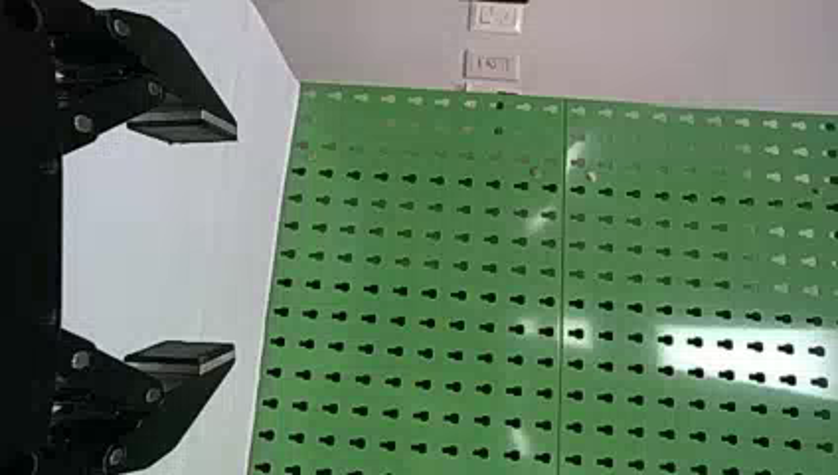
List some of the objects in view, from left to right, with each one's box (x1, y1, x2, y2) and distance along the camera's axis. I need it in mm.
green metal pegboard: [253, 85, 838, 475], 733 mm
white wall outlet: [464, 49, 520, 81], 964 mm

